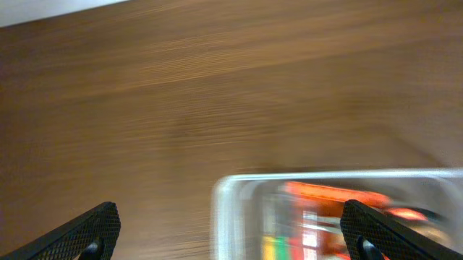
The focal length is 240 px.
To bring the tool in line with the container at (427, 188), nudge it right.
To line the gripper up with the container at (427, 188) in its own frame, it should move 10.2 in right and 5.2 in down.
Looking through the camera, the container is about 12.1 in away.
